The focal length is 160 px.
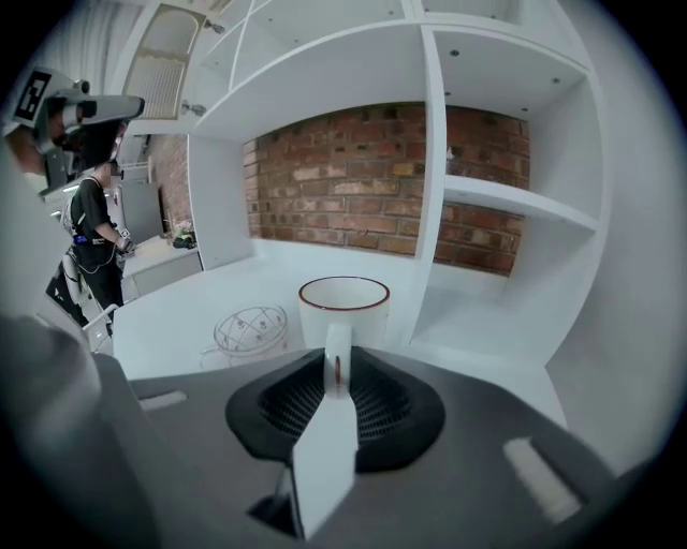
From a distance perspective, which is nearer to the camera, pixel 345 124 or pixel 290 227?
pixel 345 124

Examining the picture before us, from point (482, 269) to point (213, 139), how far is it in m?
1.046

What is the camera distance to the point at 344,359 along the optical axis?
3.86 inches

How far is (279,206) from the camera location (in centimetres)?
65.2

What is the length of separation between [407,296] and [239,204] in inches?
29.01

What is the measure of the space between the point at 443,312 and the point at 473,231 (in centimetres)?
28.0

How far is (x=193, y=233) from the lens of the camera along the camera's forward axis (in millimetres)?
1101

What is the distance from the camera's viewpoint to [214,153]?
440 mm

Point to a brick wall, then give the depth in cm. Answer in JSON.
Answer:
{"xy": [366, 172], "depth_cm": 46.4}

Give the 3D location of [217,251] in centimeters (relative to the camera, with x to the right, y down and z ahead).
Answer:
(-50.4, -7.5, 56.4)

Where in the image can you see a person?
[96,230]

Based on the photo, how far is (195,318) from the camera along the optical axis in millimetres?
293

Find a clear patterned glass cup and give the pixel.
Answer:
(248, 331)

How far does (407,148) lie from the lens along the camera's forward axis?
15.31 inches

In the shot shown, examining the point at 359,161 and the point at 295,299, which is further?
the point at 359,161

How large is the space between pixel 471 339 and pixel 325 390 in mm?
300

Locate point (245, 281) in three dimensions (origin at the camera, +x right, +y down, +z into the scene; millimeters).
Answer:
(-306, 37, 472)

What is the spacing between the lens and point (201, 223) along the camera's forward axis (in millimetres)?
481

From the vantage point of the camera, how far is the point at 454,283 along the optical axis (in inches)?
15.32

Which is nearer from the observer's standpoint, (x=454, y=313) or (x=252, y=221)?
(x=454, y=313)
